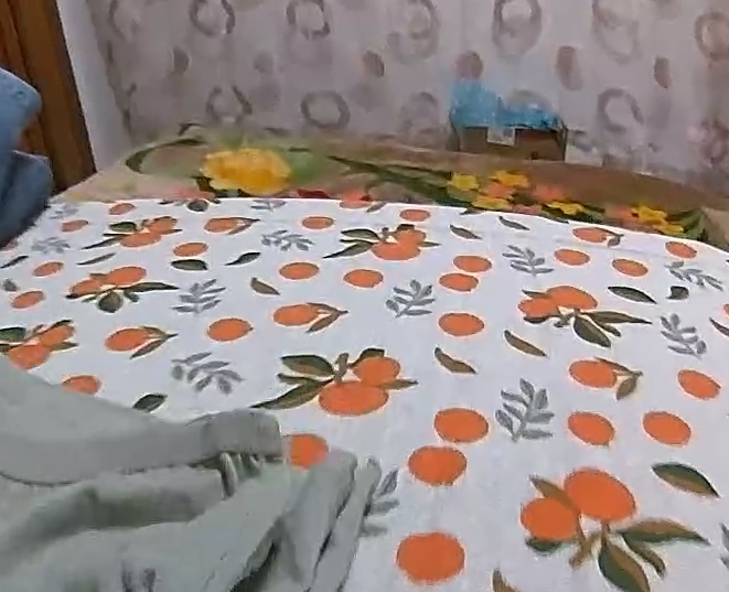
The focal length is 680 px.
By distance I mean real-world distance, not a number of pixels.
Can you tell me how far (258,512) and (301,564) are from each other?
0.02 m

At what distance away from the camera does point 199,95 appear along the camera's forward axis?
6.737 feet

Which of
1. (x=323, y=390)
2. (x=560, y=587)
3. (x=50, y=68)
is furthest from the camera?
(x=50, y=68)

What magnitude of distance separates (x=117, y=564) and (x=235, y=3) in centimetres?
204.1

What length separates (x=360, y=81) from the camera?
2.00 metres

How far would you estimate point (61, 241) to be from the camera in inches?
18.96

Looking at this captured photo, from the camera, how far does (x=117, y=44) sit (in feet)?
6.67

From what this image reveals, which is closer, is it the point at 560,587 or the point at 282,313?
the point at 560,587

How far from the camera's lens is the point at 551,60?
6.234 feet

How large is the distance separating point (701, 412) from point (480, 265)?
0.15 meters

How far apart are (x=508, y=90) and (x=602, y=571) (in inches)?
73.78

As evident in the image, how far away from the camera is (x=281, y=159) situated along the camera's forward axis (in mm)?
1374

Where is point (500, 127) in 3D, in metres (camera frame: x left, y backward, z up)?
(-0.396, -1.975, 0.478)

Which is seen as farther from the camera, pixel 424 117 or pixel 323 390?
pixel 424 117

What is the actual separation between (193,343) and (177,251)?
0.370ft

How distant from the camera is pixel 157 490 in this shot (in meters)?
0.19

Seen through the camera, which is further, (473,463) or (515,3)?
(515,3)

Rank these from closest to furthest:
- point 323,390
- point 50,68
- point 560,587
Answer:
point 560,587, point 323,390, point 50,68

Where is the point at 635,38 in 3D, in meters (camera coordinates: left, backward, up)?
(-0.790, -1.840, 0.742)

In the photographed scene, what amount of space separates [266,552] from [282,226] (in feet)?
1.02

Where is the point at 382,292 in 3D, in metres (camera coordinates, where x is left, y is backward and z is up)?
(-0.010, -0.387, 0.002)

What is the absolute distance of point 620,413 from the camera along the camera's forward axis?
0.988ft

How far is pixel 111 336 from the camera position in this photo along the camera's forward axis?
14.11 inches
